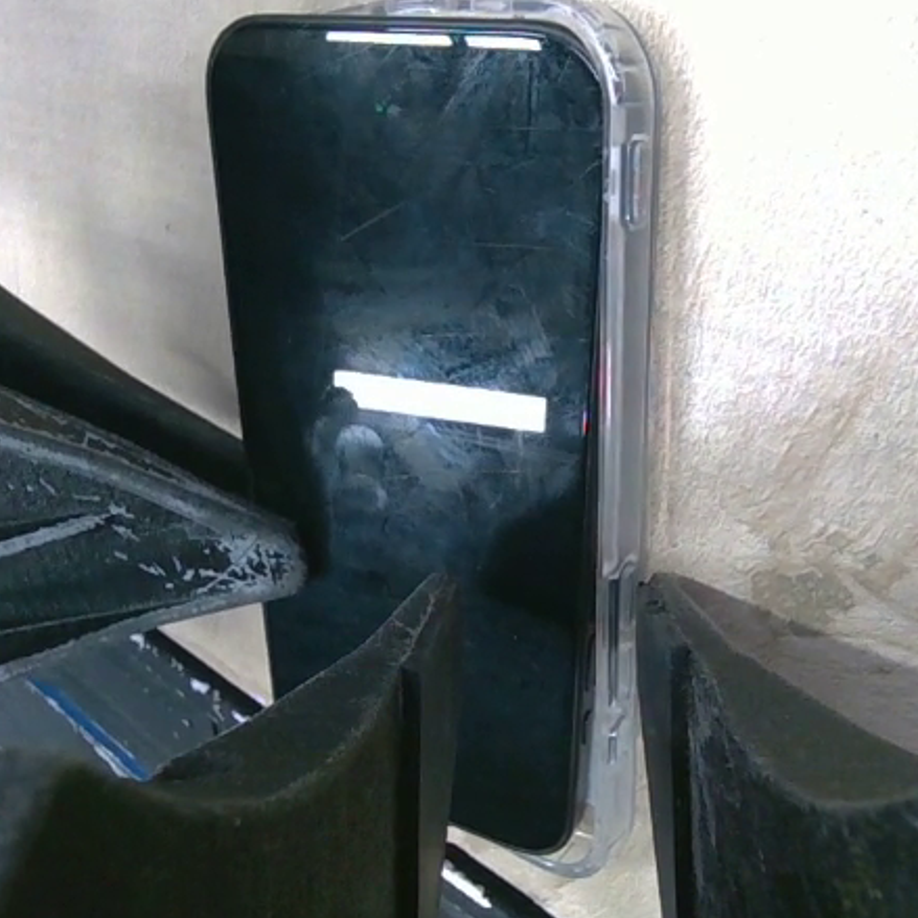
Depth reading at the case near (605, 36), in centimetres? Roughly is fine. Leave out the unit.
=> 12
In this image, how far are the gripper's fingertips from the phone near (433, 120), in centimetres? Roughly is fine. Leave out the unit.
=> 7
